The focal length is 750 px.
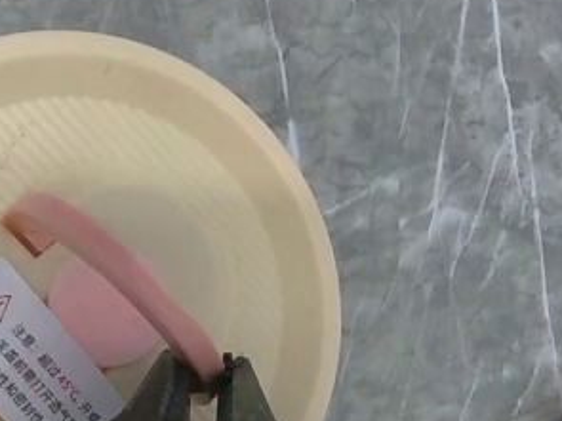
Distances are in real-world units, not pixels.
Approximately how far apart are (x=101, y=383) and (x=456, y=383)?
0.559 ft

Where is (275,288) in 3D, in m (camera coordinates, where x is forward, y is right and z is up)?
(0.179, -0.001, -0.019)

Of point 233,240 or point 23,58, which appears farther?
point 233,240

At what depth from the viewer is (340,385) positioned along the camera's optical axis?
25.7cm

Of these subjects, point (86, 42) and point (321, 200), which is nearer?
point (86, 42)

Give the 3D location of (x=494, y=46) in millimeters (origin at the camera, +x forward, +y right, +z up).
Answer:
(301, 82, 63)

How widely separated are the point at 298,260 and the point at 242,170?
1.00 inches

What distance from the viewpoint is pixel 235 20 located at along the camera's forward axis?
250mm

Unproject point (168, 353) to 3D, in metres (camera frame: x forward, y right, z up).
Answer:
(0.139, -0.021, -0.027)

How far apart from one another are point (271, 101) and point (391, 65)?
52 mm

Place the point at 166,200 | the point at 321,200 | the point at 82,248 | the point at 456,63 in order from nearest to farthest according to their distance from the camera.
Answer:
1. the point at 82,248
2. the point at 166,200
3. the point at 321,200
4. the point at 456,63

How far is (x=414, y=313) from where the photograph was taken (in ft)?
0.900

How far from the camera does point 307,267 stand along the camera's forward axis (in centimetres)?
18.1

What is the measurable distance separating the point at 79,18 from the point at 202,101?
7.8 centimetres

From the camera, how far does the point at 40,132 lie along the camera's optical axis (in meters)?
0.154

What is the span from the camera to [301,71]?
26.0 cm

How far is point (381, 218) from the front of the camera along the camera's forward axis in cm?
27.1

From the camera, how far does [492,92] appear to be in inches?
11.76

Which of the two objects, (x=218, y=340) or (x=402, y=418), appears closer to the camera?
(x=218, y=340)

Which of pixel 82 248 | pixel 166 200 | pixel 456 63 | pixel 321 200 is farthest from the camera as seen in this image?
pixel 456 63

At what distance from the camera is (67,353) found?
0.146 metres

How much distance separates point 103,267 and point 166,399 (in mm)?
41
